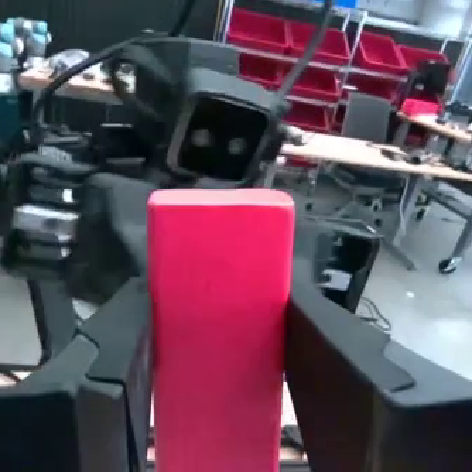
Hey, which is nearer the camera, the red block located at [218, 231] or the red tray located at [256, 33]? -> red block
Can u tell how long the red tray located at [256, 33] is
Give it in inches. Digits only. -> 21
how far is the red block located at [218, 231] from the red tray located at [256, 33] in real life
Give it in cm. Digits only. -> 448
